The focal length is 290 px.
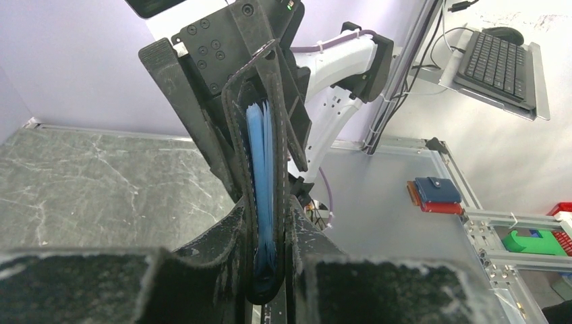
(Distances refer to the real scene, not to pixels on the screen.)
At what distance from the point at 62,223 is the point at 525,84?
1002 millimetres

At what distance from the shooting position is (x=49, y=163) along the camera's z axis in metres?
0.732

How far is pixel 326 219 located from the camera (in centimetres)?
70.1

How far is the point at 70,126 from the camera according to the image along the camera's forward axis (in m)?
0.867

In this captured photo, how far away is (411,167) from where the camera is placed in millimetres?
880

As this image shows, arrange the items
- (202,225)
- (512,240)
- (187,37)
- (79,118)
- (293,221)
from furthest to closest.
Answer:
1. (79,118)
2. (512,240)
3. (202,225)
4. (187,37)
5. (293,221)

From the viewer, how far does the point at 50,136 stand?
2.621 feet

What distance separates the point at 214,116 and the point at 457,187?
2.751ft

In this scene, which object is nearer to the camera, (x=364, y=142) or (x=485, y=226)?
(x=485, y=226)

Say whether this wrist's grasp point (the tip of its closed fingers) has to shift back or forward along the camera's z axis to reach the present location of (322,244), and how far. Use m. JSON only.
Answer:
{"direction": "back", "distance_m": 0.067}

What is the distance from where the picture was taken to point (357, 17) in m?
0.669

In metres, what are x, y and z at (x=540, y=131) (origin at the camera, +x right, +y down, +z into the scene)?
(0.994, -0.124, 1.120)

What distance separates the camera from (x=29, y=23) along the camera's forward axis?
66.7 cm

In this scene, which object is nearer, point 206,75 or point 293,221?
point 293,221

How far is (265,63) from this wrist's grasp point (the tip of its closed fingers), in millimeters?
88

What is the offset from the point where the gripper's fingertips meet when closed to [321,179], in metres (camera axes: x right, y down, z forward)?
(0.105, 0.026, 0.650)

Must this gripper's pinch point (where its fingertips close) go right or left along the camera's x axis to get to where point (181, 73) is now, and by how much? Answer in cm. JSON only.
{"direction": "left", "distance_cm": 6.2}

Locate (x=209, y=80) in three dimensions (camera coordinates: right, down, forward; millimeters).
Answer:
(-55, -60, 211)

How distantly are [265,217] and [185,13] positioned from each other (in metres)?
0.180

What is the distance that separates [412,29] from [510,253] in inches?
22.82

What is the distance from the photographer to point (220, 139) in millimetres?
191

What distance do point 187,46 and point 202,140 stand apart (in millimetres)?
74

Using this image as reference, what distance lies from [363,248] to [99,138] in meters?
0.766

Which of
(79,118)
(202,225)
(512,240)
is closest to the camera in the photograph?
(202,225)

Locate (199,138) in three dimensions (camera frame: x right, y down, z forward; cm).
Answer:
(-5.2, -1.6, 17.9)

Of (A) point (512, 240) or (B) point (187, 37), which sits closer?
(B) point (187, 37)

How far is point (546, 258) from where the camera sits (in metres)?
0.691
